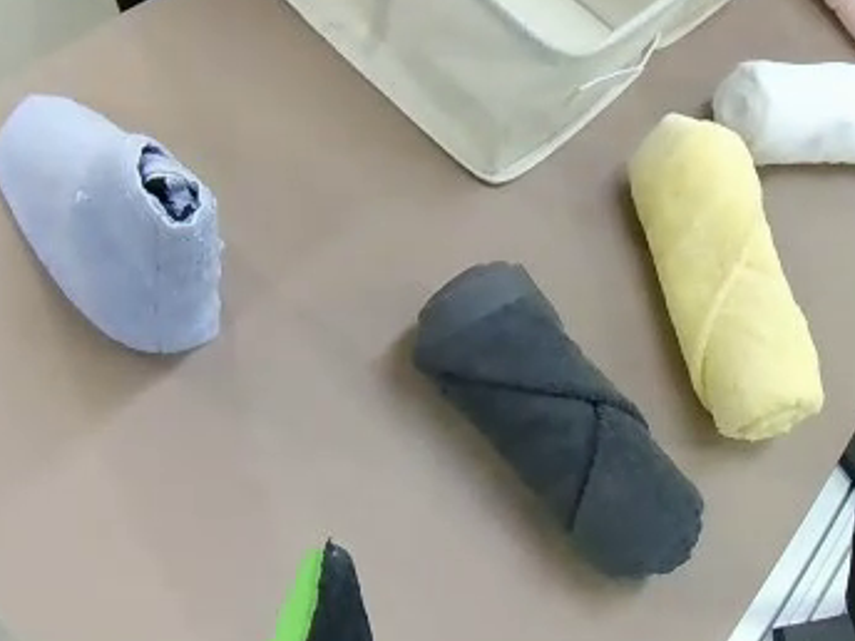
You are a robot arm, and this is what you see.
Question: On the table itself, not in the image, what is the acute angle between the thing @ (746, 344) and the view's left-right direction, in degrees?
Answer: 80

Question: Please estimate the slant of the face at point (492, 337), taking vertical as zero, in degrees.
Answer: 68

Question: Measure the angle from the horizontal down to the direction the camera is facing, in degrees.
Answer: 62

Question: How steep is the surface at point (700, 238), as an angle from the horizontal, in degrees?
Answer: 48

